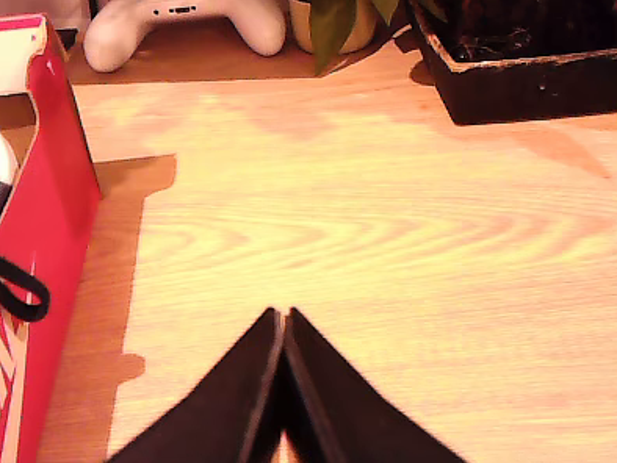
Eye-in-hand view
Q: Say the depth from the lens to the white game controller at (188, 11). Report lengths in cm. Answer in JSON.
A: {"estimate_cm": 55.3}
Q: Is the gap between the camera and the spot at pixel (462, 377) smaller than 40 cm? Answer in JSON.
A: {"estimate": true}
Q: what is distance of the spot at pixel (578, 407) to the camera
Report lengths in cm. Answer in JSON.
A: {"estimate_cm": 27.8}
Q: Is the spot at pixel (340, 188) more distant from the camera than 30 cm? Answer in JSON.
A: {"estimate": true}
